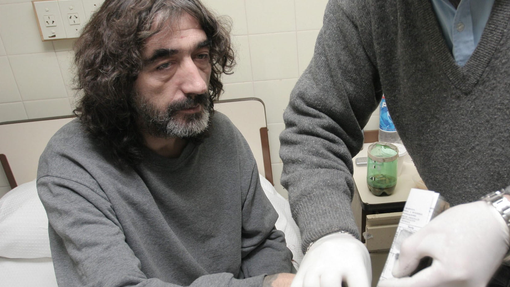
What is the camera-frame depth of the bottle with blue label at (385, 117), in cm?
164.7
